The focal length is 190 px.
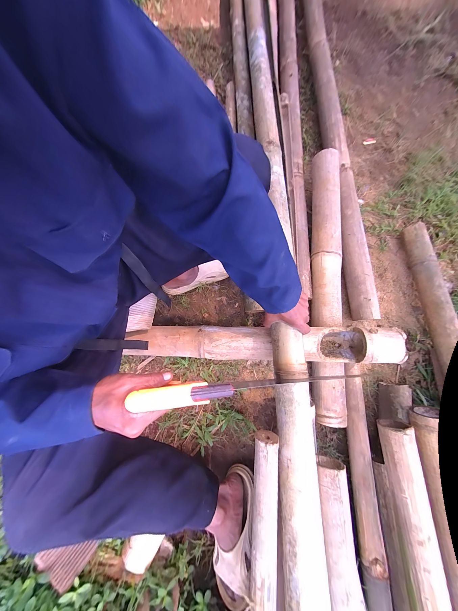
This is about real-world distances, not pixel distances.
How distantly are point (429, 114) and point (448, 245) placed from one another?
532 mm

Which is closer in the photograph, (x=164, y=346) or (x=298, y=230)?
(x=164, y=346)

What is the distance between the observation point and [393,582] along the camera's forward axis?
1.410 feet

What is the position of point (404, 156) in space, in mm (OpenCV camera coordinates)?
(635, -539, 699)

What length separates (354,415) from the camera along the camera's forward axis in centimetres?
53.8

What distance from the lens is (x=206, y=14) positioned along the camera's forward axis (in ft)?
3.09

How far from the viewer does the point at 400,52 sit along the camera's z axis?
80.2 centimetres

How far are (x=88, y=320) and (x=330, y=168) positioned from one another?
2.537 feet

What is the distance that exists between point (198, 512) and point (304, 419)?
33.6cm

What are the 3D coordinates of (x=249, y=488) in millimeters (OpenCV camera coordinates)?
(55, 482, 508)

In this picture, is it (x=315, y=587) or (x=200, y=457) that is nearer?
(x=315, y=587)

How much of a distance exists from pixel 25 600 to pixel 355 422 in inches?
33.41

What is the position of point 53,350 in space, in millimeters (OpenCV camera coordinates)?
(-232, 59, 255)

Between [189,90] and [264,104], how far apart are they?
0.68 m

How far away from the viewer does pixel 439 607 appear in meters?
0.34

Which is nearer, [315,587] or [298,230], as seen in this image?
[315,587]

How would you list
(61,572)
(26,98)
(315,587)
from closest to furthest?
(26,98), (315,587), (61,572)

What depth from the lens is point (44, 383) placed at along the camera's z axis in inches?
10.48

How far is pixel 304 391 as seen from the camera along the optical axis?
39.2 cm

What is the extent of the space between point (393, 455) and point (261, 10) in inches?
60.71

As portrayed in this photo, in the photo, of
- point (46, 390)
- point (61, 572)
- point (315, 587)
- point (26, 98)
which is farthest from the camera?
point (61, 572)

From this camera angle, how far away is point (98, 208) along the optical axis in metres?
0.20

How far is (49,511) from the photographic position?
31.2cm
